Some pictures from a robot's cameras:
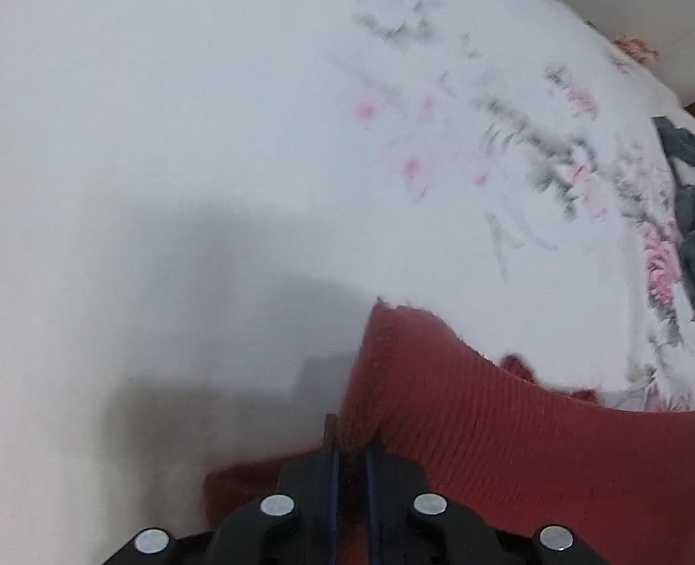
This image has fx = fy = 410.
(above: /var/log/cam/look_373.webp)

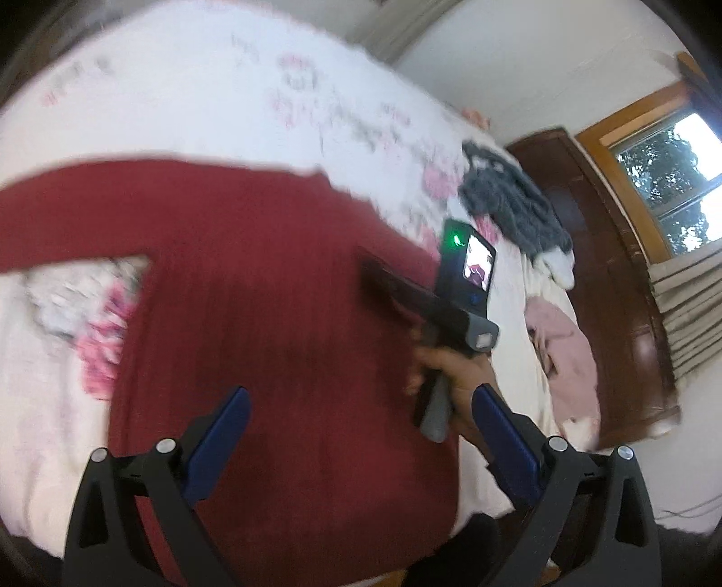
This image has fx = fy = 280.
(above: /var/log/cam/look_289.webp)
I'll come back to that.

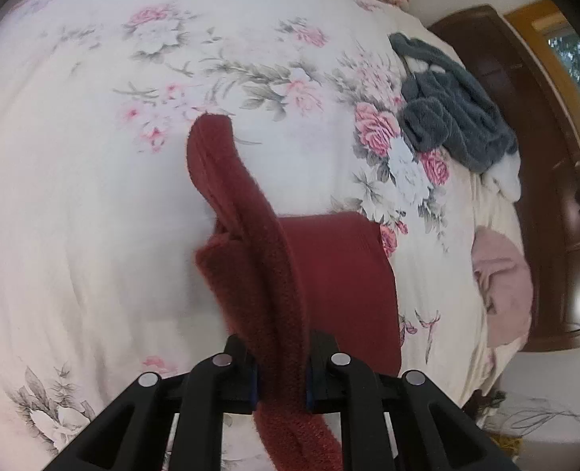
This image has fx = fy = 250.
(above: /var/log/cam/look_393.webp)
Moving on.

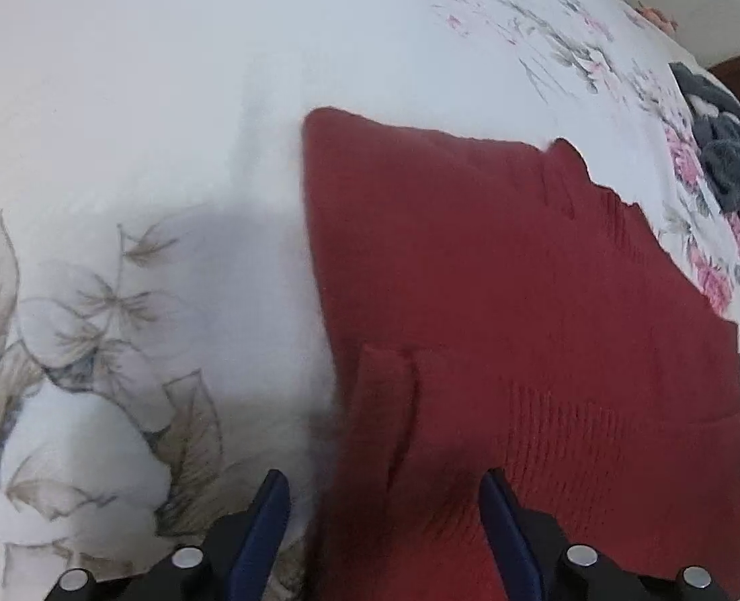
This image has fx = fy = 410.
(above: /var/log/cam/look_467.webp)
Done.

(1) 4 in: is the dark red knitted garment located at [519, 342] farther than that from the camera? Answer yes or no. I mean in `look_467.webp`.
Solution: yes
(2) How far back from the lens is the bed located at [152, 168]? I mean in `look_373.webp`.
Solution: 8.6 in
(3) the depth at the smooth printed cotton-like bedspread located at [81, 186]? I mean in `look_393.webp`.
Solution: 9.8 in
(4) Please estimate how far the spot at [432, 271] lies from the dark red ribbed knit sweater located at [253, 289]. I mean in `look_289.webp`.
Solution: 13.5 in
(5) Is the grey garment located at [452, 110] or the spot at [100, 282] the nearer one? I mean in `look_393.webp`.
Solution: the spot at [100, 282]
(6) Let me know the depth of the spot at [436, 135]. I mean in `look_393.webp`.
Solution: 19.6 in
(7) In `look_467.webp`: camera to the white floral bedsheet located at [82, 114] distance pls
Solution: 5.3 in
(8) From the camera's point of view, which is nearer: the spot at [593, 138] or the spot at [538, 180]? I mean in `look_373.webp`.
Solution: the spot at [538, 180]
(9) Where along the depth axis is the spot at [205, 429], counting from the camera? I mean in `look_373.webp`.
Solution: 7.0 in
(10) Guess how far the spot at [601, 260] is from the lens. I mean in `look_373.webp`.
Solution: 15.9 in
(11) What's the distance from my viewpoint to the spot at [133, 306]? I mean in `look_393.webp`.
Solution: 10.0 in
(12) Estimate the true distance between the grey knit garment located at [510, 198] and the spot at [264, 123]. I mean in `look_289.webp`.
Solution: 32.0 in
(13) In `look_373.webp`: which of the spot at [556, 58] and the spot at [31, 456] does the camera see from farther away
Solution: the spot at [556, 58]
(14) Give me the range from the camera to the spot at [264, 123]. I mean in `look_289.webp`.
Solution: 17.1 in
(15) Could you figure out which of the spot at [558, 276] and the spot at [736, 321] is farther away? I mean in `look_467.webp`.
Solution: the spot at [736, 321]
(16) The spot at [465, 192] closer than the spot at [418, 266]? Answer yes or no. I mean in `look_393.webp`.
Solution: no
